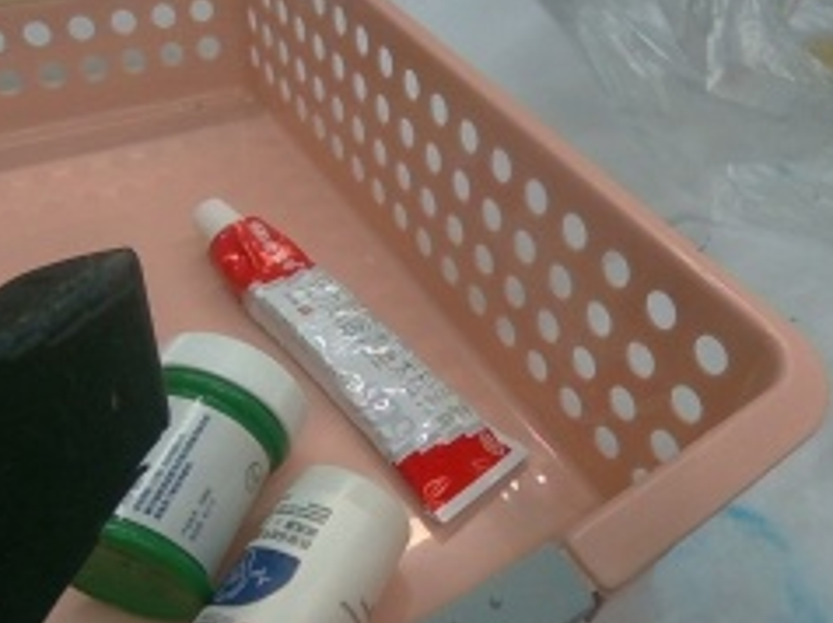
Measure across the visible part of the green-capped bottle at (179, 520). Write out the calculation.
Physical size ≈ 6.5 cm
Opposite edges: (141, 618), (249, 345)
Size in the image = √((249 - 141)² + (618 - 345)²) = 294 px
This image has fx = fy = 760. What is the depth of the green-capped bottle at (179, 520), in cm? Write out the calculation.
Distance from the camera = focal length · physical size / size in the image = 760 · 6.5 / 294 = 16.8 cm
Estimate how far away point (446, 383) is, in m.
0.230
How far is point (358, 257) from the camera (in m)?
0.264
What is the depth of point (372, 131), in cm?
24.8
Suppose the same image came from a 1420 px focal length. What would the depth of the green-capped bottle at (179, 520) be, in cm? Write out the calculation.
Distance from the camera = focal length · physical size / size in the image = 1420 · 6.5 / 294 = 31.4 cm
